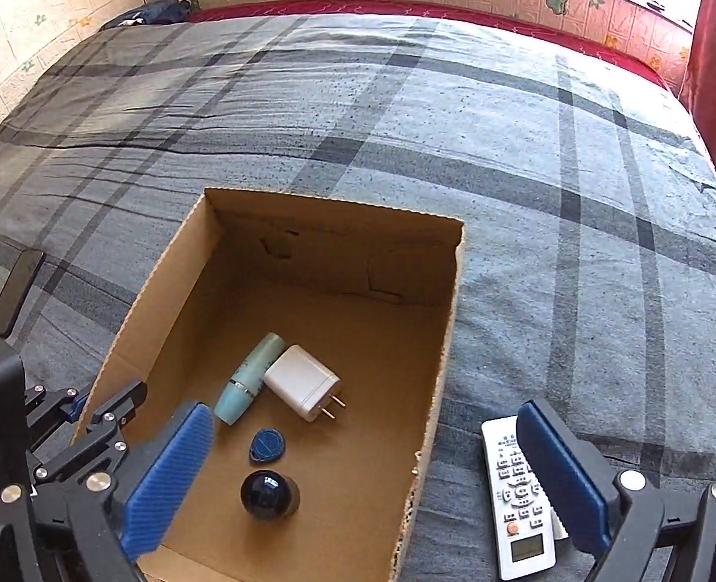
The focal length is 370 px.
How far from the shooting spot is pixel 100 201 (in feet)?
1.52

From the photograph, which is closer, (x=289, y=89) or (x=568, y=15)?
(x=289, y=89)

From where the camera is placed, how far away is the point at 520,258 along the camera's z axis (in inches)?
14.16

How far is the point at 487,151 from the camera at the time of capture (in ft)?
1.48

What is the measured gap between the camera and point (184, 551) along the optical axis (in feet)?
0.75

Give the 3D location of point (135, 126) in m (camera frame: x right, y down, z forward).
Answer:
(-0.433, -0.318, 0.571)

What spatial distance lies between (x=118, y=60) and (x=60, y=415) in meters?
1.10

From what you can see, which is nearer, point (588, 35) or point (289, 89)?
point (289, 89)

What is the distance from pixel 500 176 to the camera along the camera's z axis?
0.42 metres

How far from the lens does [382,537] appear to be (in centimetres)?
23.4

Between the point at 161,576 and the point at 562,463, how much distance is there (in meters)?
0.27

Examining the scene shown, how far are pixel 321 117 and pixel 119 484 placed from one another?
0.54m

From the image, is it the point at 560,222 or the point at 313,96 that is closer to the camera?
the point at 560,222

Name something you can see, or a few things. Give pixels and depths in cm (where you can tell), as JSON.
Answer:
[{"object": "white remote", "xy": [519, 498], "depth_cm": 23.0}, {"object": "grey plaid bedcover", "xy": [554, 180], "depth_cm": 41.8}, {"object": "teal bottle", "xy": [249, 381], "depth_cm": 28.7}, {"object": "open cardboard box", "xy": [438, 360]}, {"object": "blue key fob", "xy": [267, 447], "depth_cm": 27.3}, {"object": "white charger", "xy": [303, 382], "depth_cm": 27.9}]

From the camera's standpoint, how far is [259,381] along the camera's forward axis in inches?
11.52

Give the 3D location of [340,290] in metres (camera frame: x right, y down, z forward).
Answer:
(-0.017, -0.001, 0.348)

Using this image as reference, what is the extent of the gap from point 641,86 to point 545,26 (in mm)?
480

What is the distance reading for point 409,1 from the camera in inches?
36.19
